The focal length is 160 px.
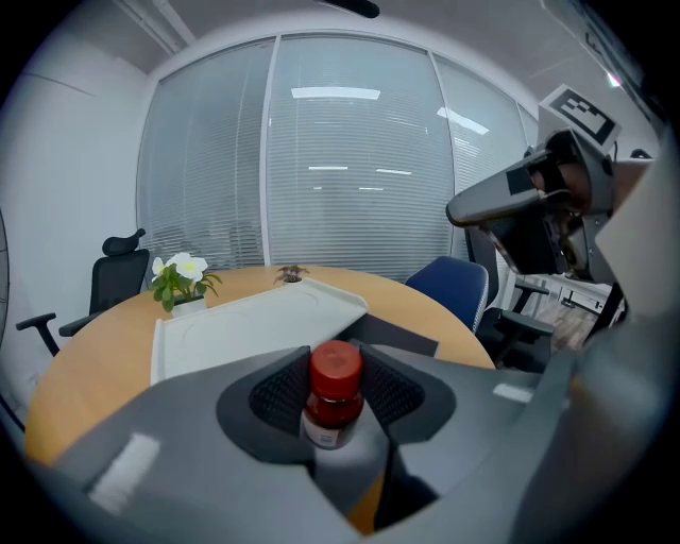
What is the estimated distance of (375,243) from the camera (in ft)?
2.839

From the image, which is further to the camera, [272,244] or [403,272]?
[403,272]

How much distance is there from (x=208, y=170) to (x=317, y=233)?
29.31 inches

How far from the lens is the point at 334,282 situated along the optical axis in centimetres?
57.2

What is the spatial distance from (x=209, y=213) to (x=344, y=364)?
1052 mm

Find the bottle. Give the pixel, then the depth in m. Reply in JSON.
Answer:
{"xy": [335, 396], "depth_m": 0.078}

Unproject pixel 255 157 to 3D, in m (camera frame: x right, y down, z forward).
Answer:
(-0.432, -0.605, 0.692)

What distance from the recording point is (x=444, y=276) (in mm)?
630

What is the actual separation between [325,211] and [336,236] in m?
0.140

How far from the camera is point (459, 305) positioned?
1.641 feet

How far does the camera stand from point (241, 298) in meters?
0.416

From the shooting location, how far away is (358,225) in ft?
2.738

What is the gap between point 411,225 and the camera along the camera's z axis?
854mm

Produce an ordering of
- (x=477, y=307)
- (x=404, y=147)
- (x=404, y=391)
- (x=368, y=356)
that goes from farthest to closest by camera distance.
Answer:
(x=404, y=147), (x=477, y=307), (x=368, y=356), (x=404, y=391)

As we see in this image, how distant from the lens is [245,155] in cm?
68.4

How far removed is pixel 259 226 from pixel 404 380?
0.895 meters

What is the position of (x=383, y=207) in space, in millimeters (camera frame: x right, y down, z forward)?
(251, -347, 819)

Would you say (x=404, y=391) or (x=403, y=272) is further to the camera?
(x=403, y=272)
